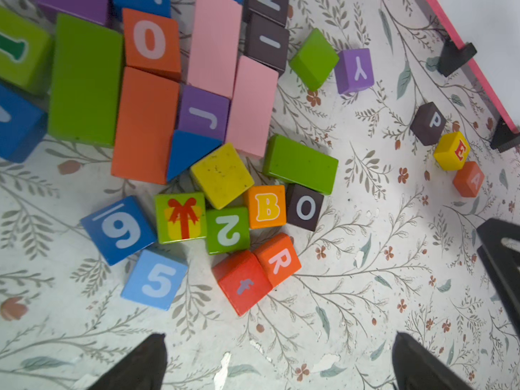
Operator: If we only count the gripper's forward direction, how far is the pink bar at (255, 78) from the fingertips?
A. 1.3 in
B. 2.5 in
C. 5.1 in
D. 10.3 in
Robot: C. 5.1 in
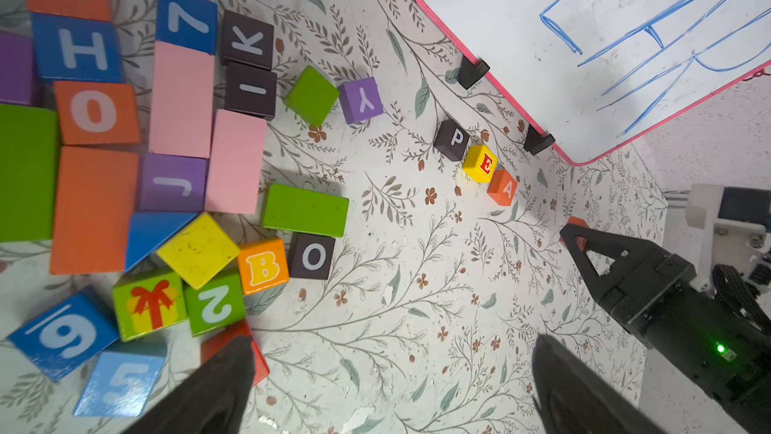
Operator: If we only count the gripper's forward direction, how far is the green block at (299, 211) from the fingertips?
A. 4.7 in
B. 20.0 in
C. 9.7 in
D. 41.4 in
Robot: A. 4.7 in
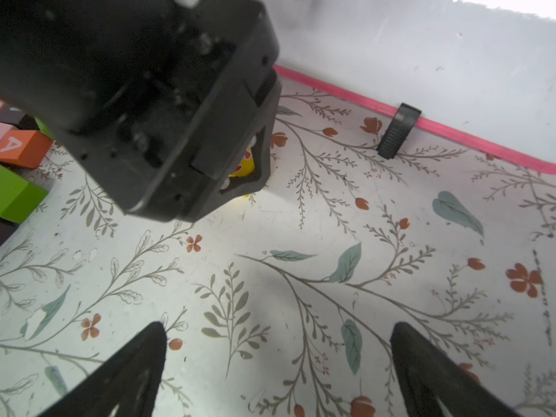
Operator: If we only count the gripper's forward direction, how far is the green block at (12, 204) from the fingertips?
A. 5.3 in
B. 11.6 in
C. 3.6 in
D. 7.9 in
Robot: C. 3.6 in
